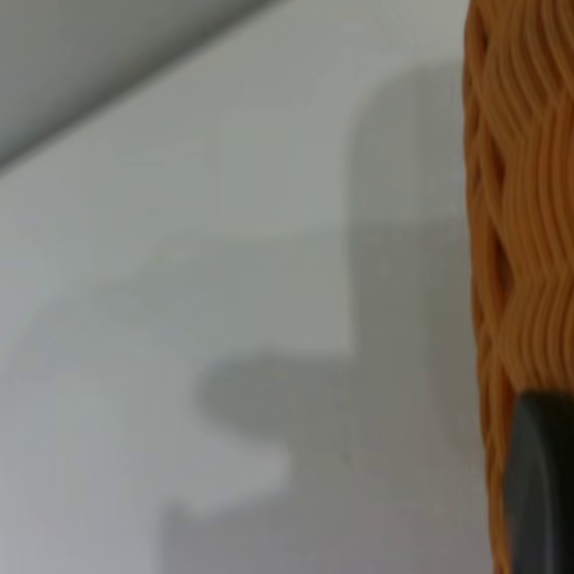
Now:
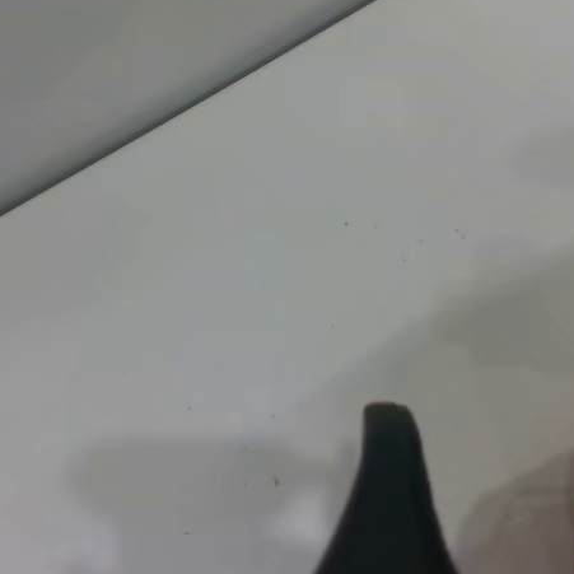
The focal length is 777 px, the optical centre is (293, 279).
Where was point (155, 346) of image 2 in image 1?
[197, 305]
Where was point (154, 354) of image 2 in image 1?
[196, 314]
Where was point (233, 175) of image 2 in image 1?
[284, 96]
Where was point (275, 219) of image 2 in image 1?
[336, 148]
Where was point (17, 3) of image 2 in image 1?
out of view
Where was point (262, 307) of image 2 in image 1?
[322, 255]
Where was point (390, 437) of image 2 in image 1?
on the gripper
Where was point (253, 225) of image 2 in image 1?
[310, 157]
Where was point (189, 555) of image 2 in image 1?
[240, 549]
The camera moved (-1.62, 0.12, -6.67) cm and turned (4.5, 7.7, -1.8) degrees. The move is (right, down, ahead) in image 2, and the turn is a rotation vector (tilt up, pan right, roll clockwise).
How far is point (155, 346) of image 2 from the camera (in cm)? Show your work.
In image 1: (197, 305)
Lens distortion: small
Corrected for the turn = (197, 305) rotated by (-4.5, -7.7, 1.8) degrees = (86, 363)
Shift in x = 86 - 155 = -69 px
Pixels from centre = 86 - 293 = -207 px
Depth = (focal length × move right - pixels from centre × move ahead) / shift = (777 × (-1.62) - (-207) × (-6.67)) / (-69) = (-1258.74 - 1380.69) / (-69) = -2639.43 / (-69) = 38.3 cm
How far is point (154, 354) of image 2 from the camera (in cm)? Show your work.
In image 1: (196, 314)
Lens distortion: small
Corrected for the turn = (196, 314) rotated by (-4.5, -7.7, 1.8) degrees = (84, 372)
Shift in x = 84 - 154 = -70 px
Pixels from centre = 84 - 293 = -209 px
Depth = (focal length × move right - pixels from centre × move ahead) / shift = (777 × (-1.62) - (-209) × (-6.67)) / (-70) = (-1258.74 - 1394.03) / (-70) = -2652.77 / (-70) = 37.9 cm
